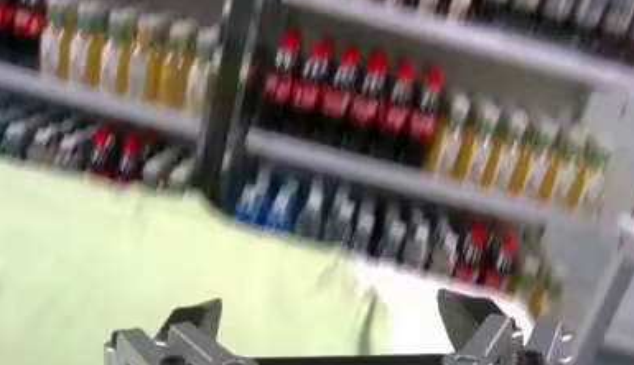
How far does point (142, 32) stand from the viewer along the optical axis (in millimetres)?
1175

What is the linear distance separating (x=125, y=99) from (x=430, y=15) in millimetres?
683

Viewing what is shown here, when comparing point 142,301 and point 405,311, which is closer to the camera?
point 142,301

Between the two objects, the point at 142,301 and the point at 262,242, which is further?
the point at 262,242

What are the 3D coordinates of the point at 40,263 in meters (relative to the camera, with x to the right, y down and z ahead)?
(-0.201, 0.059, 0.396)

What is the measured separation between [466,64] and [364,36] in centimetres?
25.0

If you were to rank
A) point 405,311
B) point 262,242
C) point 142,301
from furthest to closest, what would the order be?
point 262,242 > point 405,311 > point 142,301

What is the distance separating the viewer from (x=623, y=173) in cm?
129.2

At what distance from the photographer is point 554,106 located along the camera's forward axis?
1295 mm

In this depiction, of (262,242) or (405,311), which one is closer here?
(405,311)

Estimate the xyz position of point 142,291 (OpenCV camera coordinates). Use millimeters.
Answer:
(-127, 80, 396)

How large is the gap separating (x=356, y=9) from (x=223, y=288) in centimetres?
84.9

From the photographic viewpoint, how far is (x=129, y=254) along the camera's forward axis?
43.3 cm

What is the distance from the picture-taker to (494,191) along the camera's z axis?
1172 mm

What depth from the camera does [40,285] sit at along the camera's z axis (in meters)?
0.375

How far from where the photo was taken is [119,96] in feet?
3.956

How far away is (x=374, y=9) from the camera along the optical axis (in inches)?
44.23

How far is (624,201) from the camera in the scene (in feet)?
4.308

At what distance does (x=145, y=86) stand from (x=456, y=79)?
0.713 metres

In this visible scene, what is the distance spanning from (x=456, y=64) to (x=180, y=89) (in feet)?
2.094

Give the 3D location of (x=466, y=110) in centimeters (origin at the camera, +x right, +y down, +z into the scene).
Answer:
(32.6, -15.5, 118.6)

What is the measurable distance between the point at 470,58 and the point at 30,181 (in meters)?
1.035

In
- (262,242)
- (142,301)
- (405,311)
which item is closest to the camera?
(142,301)
